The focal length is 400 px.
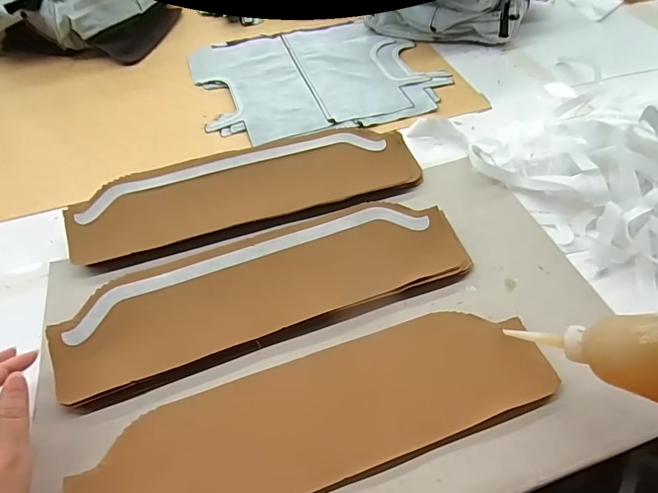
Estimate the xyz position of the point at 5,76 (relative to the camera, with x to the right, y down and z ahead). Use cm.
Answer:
(-57.4, -30.1, 71.5)

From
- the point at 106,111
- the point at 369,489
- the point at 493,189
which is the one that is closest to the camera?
the point at 369,489

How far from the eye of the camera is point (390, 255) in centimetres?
44.3

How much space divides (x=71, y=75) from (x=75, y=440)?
624 millimetres

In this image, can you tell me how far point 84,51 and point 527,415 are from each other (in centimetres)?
90.3

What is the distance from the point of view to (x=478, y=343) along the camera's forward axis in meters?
0.392

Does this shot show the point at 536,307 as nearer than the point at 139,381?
No

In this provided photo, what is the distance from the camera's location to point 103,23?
70.1 centimetres

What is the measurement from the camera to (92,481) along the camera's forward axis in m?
0.321

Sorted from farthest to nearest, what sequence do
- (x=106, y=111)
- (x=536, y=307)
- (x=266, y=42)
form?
1. (x=266, y=42)
2. (x=106, y=111)
3. (x=536, y=307)

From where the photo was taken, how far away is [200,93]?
65.4 cm

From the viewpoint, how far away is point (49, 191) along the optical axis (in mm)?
545

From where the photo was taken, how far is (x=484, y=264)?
0.448 meters

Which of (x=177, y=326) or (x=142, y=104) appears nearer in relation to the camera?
(x=177, y=326)

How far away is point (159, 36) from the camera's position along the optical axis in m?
0.763

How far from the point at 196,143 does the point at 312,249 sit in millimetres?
282

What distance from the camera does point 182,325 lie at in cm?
40.5

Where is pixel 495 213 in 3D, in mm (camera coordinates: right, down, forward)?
(203, -41, 490)

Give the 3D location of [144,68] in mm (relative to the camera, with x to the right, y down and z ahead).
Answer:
(-323, -311, 706)

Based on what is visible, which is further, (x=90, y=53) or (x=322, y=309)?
(x=90, y=53)

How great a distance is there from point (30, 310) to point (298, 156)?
0.344m

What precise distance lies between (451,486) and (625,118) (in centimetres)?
47.3

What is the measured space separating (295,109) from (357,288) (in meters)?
0.327
